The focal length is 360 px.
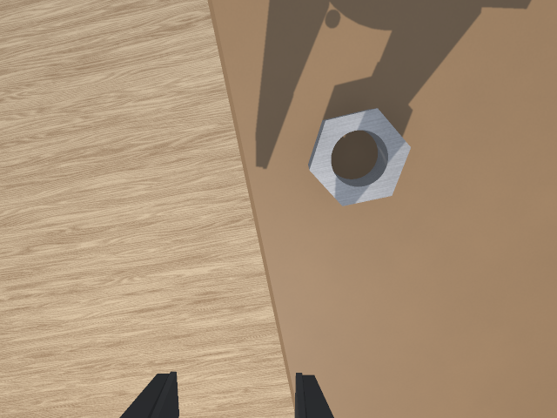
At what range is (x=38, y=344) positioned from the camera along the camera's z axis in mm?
1088

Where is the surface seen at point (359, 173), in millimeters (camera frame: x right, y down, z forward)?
(34, -15, 149)

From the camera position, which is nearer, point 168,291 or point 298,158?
point 298,158

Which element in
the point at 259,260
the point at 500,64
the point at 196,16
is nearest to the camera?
the point at 500,64

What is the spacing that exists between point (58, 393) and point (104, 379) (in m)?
0.163

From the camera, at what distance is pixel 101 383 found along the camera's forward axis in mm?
1112

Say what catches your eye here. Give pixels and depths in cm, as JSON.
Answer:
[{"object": "nut", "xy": [383, 166], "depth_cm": 13.5}]

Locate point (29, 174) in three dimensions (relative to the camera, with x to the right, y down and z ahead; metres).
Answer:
(-0.664, -0.091, 0.959)

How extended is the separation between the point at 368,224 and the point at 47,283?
3.762 ft

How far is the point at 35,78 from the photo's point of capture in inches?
35.32

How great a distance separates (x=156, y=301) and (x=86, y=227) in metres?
0.281

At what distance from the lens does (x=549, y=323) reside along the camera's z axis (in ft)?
0.529

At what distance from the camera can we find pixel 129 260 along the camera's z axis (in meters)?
1.006

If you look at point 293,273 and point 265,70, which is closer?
point 265,70

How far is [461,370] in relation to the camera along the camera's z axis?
169 millimetres

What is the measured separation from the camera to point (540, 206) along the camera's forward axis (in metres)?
0.149

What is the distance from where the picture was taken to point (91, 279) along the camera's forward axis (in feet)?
3.367

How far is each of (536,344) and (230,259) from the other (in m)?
0.867
